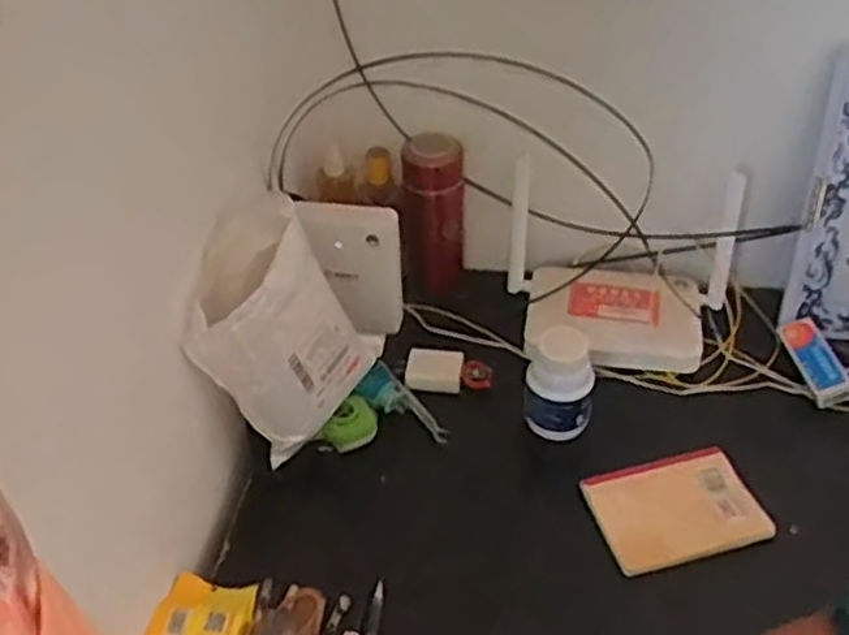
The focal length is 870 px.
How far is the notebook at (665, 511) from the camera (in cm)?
82.1
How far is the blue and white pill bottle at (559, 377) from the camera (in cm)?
86.9
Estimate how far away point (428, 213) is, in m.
0.984
